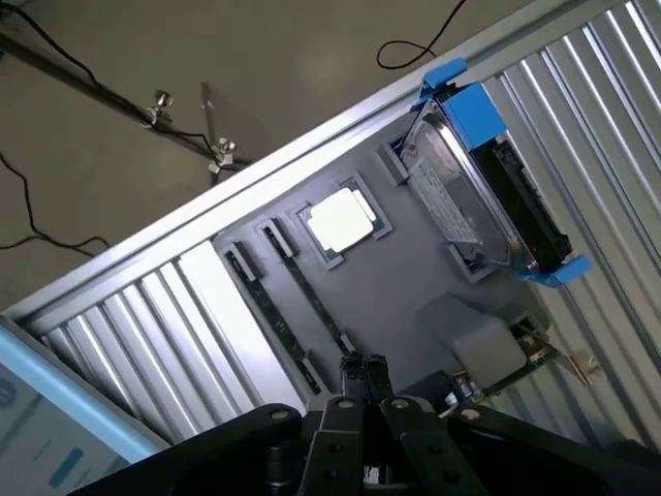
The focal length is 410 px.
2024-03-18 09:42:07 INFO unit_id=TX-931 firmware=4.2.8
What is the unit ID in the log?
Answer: TX-931
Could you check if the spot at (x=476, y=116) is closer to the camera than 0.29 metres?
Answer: yes
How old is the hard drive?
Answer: Can't tell from the photo
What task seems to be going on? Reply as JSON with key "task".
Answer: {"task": "handling computer parts in a fixture tray"}
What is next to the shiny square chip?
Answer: A long, thin memory stick
